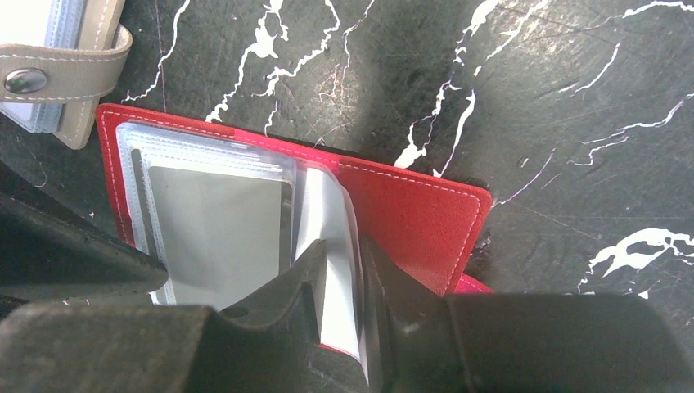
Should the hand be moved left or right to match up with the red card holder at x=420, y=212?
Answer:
right
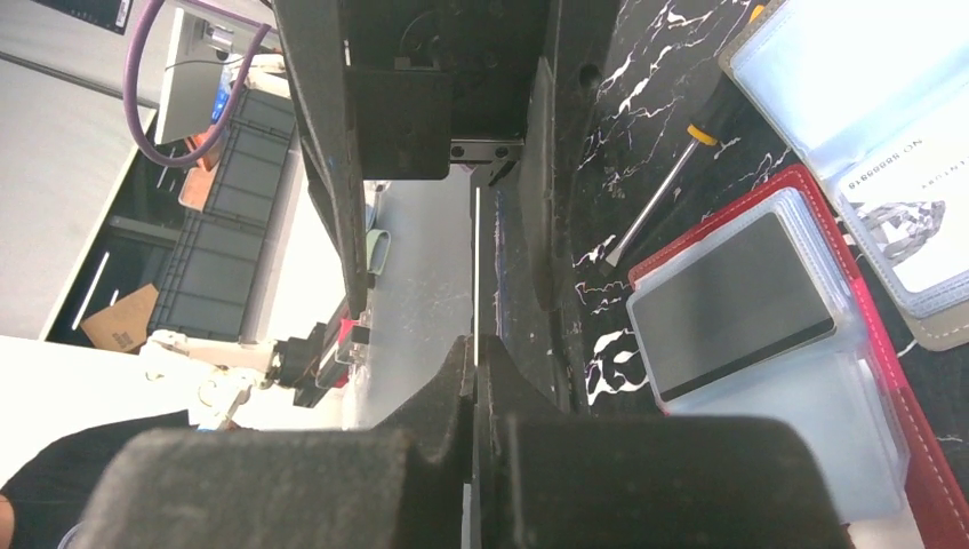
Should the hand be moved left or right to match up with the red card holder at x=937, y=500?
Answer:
right
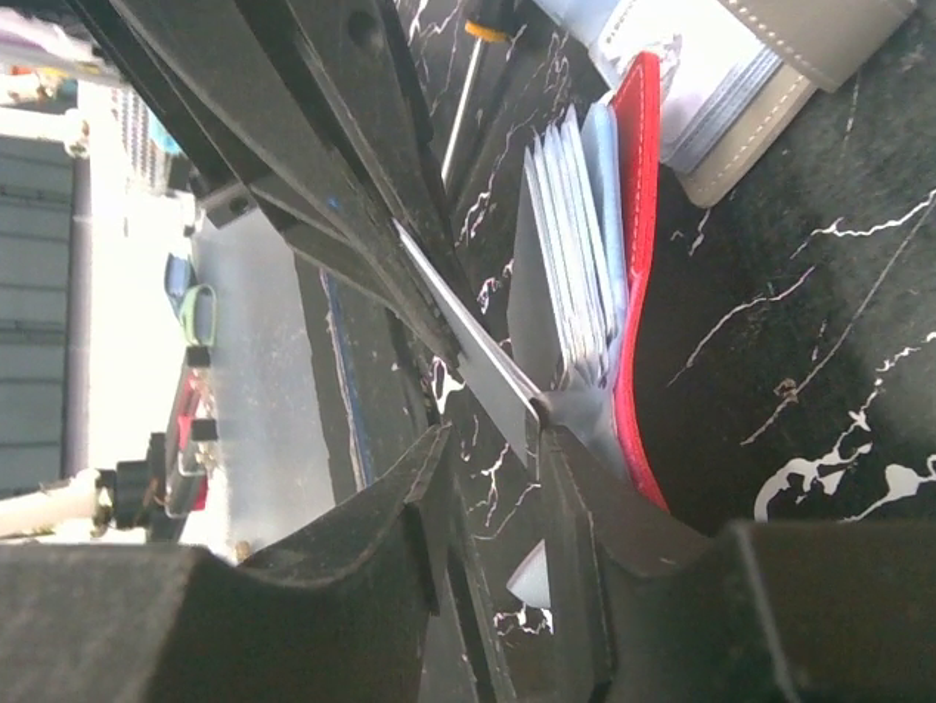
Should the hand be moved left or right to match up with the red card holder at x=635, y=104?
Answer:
right
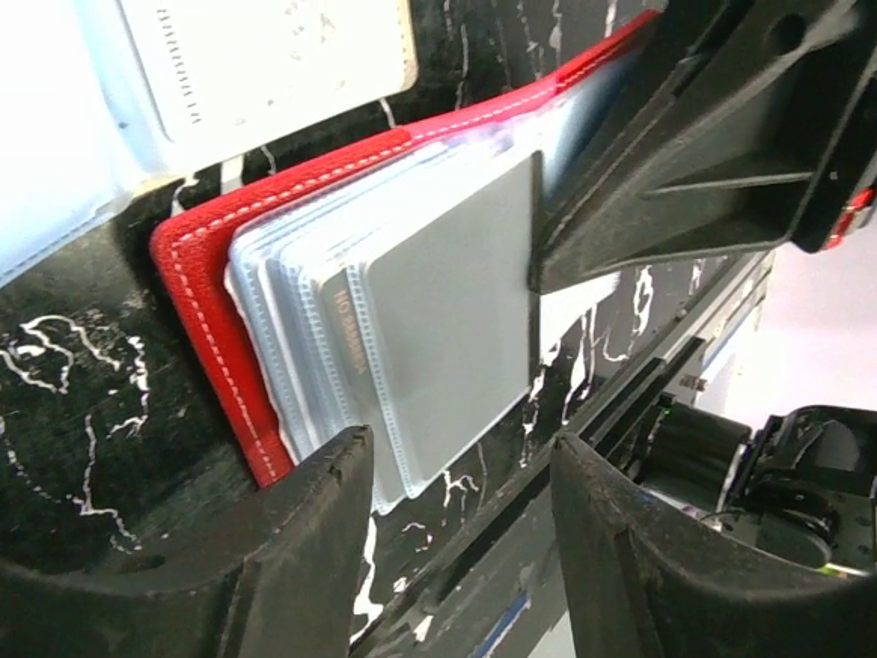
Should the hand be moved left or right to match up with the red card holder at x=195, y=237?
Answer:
left
